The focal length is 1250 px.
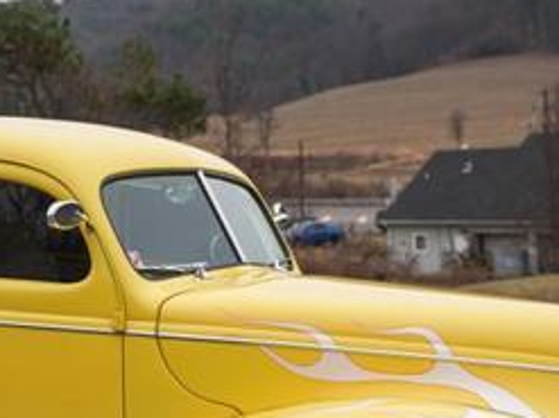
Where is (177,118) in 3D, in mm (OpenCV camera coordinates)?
(-3036, -2695, 37511)

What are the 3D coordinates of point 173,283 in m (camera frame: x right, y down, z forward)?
(-0.42, 0.29, 4.91)

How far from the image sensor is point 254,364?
459cm

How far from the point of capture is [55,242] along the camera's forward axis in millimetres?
4898

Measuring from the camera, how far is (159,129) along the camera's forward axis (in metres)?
35.8

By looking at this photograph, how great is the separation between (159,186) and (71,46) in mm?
29928

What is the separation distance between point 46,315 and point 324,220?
57047 millimetres

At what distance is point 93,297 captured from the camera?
4743 millimetres

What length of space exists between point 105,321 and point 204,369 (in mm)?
426

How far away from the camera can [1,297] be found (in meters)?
4.86

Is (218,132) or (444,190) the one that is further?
(444,190)

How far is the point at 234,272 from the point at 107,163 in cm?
71

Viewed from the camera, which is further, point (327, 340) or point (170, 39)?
point (170, 39)

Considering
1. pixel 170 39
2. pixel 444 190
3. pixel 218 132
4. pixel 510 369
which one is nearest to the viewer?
pixel 510 369

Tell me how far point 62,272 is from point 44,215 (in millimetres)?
265

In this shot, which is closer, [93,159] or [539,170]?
[93,159]

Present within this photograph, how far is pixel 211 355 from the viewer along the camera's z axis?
4621 millimetres

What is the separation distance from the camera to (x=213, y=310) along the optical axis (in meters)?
4.68

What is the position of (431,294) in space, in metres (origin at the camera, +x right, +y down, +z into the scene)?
(0.59, 0.34, 5.02)

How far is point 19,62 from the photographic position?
3373 centimetres

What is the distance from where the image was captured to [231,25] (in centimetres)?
3344

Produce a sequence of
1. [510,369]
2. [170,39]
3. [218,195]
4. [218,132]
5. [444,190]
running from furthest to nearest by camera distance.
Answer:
[170,39] → [444,190] → [218,132] → [218,195] → [510,369]

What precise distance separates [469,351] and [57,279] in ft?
5.20
